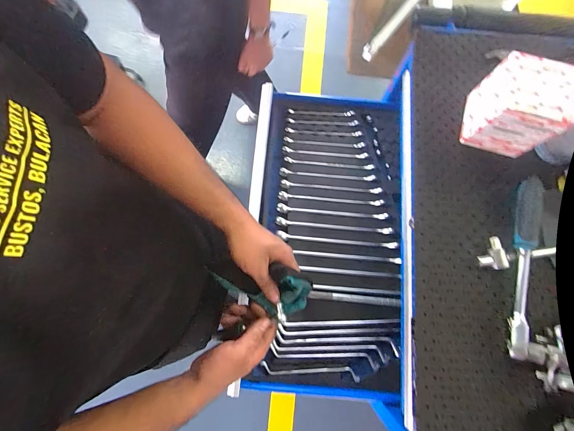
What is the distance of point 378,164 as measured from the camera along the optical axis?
61.8 centimetres

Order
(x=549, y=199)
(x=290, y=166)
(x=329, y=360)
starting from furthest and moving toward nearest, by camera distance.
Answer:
1. (x=290, y=166)
2. (x=329, y=360)
3. (x=549, y=199)

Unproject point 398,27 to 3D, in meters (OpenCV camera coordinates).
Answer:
(0.585, -0.986, 1.509)

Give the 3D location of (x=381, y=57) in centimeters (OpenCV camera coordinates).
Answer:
(52.6, -88.0, 159.9)

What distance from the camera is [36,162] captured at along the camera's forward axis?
173mm

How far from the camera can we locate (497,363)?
38.6 cm

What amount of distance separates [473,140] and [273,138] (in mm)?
368

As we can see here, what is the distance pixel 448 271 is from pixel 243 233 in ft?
0.98

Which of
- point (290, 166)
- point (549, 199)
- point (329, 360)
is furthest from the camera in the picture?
point (290, 166)

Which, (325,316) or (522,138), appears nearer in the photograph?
(522,138)

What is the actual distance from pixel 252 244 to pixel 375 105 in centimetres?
45.2

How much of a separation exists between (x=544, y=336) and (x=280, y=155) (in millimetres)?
515

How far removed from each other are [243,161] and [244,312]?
4.082 ft

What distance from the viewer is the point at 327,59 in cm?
168.9

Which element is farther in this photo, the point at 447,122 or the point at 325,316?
the point at 325,316

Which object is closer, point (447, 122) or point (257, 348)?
point (257, 348)

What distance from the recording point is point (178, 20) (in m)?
0.59

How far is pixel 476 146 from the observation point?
0.46 meters

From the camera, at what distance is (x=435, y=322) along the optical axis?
0.40 m

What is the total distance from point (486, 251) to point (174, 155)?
0.45m

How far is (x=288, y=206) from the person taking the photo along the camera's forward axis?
58.7 centimetres

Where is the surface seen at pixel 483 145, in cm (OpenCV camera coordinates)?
(31.0, -11.0, 45.2)

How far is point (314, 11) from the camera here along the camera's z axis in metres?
1.68
